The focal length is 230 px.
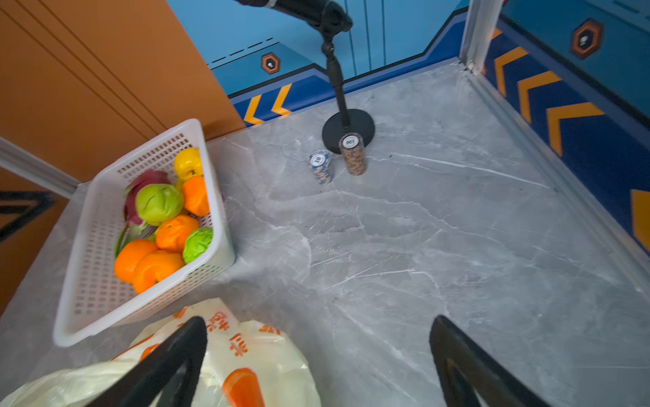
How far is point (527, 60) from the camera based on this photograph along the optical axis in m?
0.41

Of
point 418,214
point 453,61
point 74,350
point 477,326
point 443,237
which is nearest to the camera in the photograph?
point 477,326

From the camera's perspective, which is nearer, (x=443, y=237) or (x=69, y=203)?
(x=443, y=237)

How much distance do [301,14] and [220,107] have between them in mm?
375

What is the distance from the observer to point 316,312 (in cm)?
33.3

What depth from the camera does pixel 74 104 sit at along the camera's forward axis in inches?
21.54

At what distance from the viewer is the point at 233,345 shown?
242mm

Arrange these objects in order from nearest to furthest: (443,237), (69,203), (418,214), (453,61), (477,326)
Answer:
(477,326) < (443,237) < (418,214) < (453,61) < (69,203)

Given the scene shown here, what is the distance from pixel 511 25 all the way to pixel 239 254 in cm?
65.0

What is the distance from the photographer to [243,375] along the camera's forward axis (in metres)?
0.22

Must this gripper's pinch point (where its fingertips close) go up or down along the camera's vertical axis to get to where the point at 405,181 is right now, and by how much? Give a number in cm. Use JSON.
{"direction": "up", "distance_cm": 7.5}

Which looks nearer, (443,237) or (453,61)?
(443,237)

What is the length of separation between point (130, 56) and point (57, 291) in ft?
1.67

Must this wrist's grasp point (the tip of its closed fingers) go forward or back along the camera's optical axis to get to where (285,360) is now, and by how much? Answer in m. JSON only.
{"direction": "forward", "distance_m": 0.165}

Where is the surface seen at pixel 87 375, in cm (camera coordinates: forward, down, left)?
(20.9, 15.4, 21.1)

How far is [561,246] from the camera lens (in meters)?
0.29

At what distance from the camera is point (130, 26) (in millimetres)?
445

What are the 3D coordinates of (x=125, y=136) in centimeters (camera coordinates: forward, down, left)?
(63.3, -15.6, 53.4)

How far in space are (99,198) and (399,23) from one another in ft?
2.39

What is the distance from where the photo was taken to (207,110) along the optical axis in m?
0.60

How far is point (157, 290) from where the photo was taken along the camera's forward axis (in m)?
0.30

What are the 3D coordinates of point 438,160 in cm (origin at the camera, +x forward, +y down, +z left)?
(40.1, -5.9, -21.3)

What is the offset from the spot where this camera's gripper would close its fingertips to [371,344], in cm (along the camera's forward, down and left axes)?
(20.0, 12.8, -7.1)

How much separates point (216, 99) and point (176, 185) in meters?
0.23

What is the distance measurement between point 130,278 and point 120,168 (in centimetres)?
25.2

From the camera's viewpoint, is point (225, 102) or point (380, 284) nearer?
point (380, 284)

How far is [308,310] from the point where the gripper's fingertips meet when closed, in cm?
26.6
